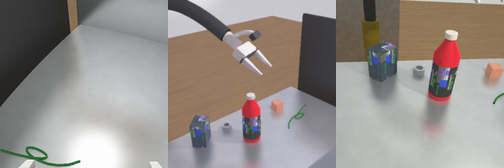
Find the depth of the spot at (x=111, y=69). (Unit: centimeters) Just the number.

55.4

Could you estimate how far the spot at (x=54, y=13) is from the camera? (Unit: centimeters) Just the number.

69.5

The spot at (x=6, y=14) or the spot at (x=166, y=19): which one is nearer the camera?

spot at (x=6, y=14)

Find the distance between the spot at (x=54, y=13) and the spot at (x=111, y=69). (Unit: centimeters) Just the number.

36.1

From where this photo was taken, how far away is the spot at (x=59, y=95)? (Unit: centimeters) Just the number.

49.7

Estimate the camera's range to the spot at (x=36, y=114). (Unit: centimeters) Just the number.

45.6

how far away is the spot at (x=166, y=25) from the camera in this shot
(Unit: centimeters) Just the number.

58.1

